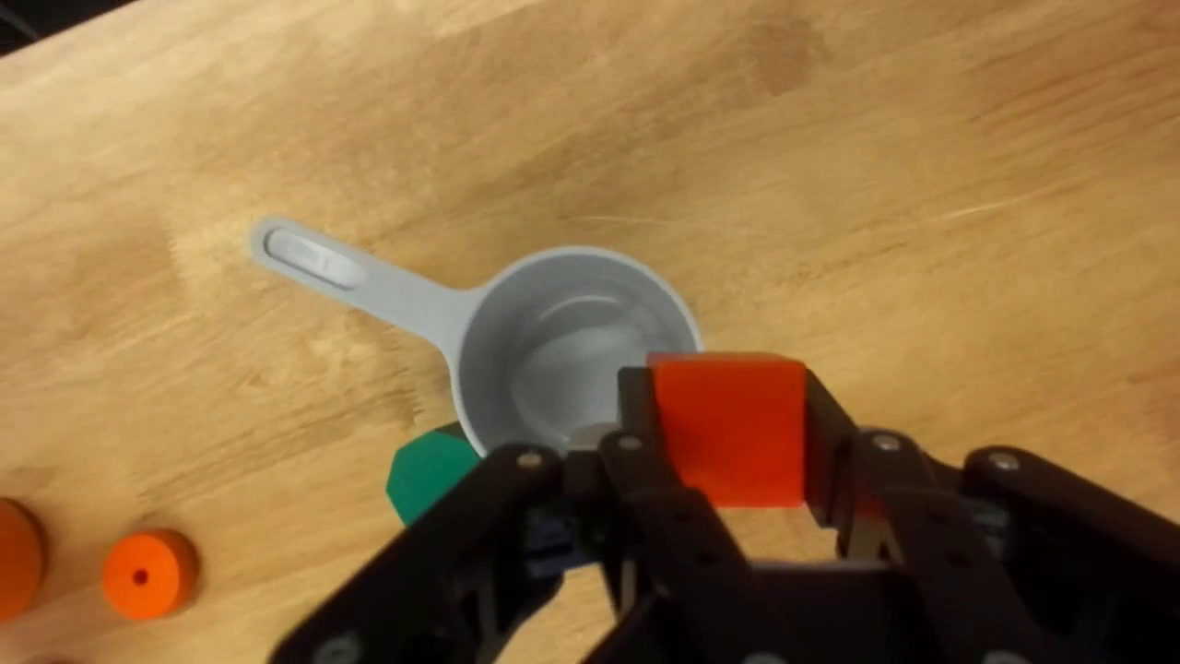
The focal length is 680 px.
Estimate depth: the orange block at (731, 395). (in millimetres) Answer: 145 millimetres
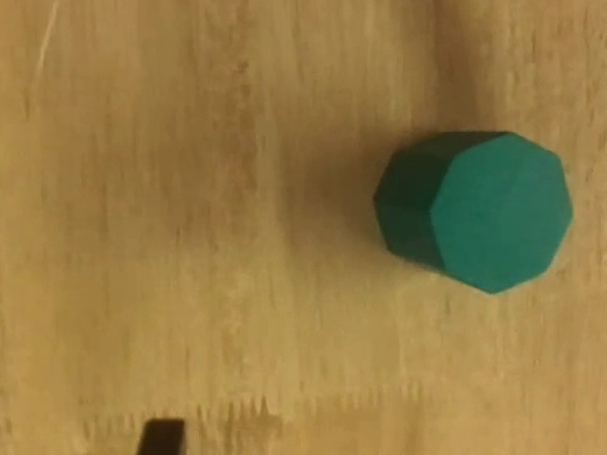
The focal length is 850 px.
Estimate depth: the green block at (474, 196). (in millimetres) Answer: 208 millimetres
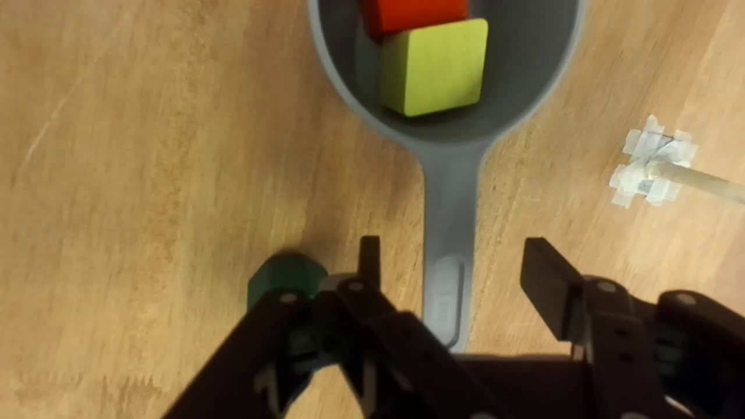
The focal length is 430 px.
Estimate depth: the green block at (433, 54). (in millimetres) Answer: 145 millimetres
